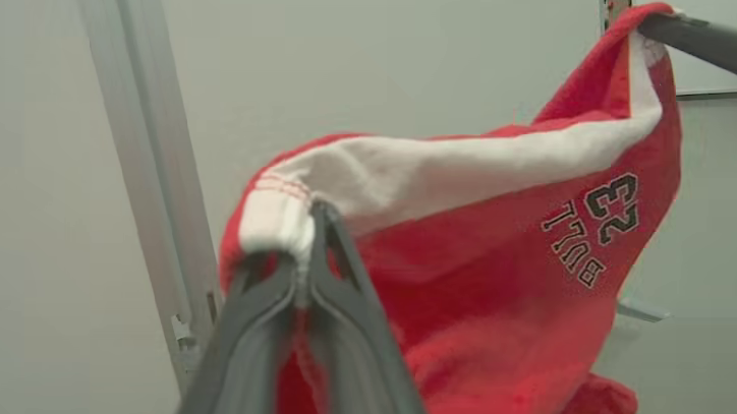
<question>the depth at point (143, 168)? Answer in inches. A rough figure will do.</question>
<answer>16 inches.</answer>
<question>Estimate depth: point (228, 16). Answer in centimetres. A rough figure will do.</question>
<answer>44 centimetres.</answer>
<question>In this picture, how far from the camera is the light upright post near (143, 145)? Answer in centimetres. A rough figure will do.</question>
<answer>39 centimetres.</answer>
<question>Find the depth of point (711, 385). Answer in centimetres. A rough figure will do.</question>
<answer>57 centimetres.</answer>
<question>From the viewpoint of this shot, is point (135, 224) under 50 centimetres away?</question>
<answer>Yes.</answer>
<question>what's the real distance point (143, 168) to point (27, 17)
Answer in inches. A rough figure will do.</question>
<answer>6 inches.</answer>
